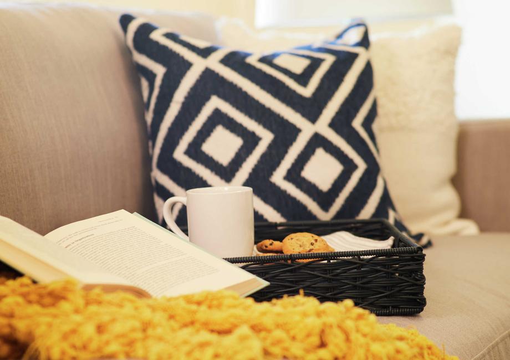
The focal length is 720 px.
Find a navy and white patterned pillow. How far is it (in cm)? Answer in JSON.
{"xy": [264, 123], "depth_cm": 110.3}
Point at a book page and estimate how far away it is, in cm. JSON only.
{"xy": [148, 255], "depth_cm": 80.9}
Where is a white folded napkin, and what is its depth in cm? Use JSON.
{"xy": [351, 242], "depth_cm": 98.7}
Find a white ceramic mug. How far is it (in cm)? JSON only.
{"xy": [217, 219], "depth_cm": 88.7}
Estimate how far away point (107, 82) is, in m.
1.130
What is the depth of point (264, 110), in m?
1.104
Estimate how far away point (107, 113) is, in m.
1.110
